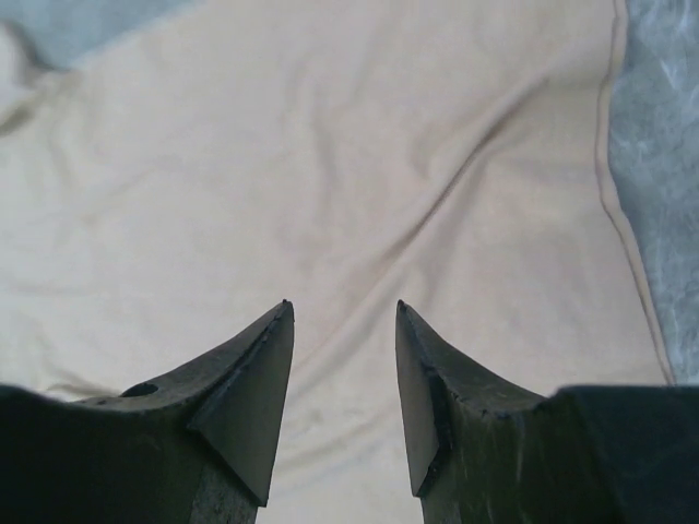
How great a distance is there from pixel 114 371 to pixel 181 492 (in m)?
0.39

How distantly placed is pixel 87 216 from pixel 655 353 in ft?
1.44

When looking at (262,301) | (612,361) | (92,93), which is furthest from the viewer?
(92,93)

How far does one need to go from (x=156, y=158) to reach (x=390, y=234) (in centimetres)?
20.1

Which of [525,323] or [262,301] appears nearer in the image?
[525,323]

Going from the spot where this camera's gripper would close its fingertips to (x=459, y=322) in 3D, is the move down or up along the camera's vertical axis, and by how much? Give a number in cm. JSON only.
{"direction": "down", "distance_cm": 2.2}

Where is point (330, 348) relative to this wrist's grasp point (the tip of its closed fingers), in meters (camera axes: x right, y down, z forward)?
(-0.015, 0.046, 0.164)

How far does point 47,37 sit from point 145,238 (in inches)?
7.55

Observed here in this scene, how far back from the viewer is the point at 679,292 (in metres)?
0.23

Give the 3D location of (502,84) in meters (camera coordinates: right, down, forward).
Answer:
(0.085, -0.103, 0.250)

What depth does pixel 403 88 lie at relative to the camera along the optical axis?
26.9 cm

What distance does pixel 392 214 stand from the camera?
0.28 m

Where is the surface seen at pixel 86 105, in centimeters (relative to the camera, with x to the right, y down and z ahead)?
(-22.8, -13.0, 35.7)

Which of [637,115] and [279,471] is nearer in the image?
[637,115]

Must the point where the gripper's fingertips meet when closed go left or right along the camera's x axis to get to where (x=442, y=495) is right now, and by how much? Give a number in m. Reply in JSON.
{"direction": "right", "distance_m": 0.020}

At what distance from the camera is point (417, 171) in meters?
0.27

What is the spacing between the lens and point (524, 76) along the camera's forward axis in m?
0.24

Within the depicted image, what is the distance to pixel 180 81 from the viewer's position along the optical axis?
1.058ft

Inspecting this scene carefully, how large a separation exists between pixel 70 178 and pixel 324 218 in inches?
9.72

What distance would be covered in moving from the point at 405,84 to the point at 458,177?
0.07 metres

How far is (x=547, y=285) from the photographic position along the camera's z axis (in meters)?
0.26

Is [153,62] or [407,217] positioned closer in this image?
[407,217]

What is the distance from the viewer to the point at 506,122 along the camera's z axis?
252 mm

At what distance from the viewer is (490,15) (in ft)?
0.81

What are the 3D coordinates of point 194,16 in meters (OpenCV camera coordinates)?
(-0.120, -0.178, 0.311)

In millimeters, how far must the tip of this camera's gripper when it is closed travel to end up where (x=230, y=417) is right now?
73

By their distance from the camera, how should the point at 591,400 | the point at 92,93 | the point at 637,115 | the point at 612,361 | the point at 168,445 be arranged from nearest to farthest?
the point at 591,400 < the point at 168,445 < the point at 637,115 < the point at 612,361 < the point at 92,93
